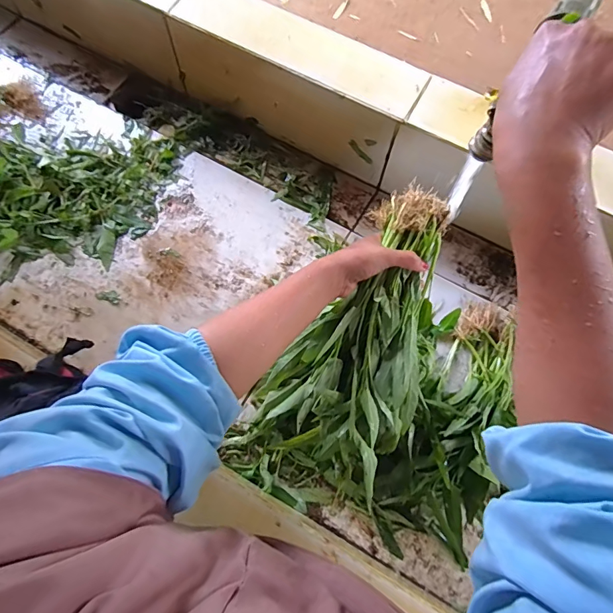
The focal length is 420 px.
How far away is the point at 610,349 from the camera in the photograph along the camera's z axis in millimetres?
235

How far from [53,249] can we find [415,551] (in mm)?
640

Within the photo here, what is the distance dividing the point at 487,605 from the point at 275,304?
0.274m

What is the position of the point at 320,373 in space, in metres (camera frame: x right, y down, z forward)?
(0.016, 0.077, 0.479)

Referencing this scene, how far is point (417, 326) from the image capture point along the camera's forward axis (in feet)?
1.568

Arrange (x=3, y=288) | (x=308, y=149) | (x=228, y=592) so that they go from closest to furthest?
(x=228, y=592) → (x=3, y=288) → (x=308, y=149)

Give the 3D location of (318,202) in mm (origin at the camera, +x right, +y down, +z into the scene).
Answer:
(20, -171, 687)

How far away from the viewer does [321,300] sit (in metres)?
0.439

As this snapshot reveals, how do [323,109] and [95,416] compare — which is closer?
[95,416]

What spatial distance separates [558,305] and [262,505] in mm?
306

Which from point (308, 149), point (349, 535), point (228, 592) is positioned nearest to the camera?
point (228, 592)

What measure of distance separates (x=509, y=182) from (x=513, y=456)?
0.168 m

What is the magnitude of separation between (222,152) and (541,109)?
0.565 meters

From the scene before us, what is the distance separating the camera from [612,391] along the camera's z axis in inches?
9.13

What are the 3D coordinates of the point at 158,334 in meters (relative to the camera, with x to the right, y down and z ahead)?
(-0.120, 0.022, 0.337)

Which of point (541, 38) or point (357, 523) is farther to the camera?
point (357, 523)

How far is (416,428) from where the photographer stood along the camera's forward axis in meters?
0.524

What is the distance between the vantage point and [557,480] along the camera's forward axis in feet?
0.754

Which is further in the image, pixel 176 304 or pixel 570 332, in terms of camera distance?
pixel 176 304

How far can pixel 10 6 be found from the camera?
78.2 centimetres

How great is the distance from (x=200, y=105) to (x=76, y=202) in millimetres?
264

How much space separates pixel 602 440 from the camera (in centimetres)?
22.3

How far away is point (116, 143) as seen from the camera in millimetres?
688
